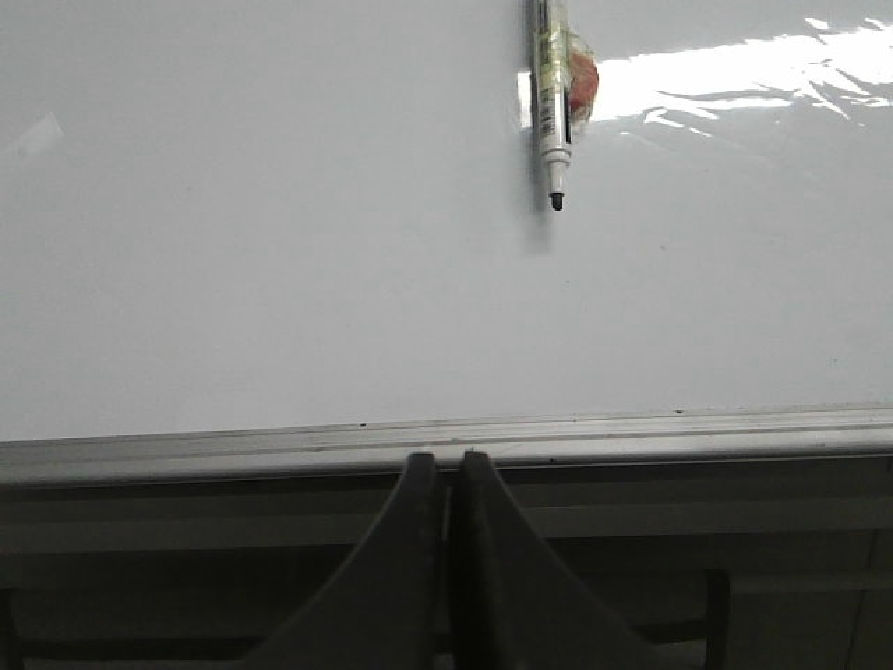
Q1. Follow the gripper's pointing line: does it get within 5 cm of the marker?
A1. no

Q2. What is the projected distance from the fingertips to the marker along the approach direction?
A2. about 24.6 cm

